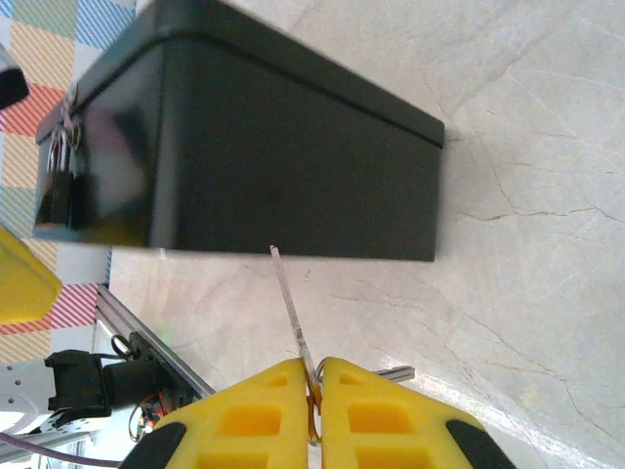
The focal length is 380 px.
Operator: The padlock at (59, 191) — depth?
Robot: 17.5 centimetres
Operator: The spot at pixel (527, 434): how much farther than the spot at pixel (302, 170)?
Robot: 5.4 centimetres
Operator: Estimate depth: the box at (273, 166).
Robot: 13.8 centimetres
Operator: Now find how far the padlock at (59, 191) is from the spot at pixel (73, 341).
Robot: 70.4 centimetres
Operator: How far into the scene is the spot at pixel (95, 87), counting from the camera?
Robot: 16.0 centimetres
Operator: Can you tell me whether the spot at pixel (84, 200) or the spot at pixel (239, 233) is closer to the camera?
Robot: The spot at pixel (239, 233)
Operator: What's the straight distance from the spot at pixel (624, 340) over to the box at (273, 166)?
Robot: 17.7 centimetres
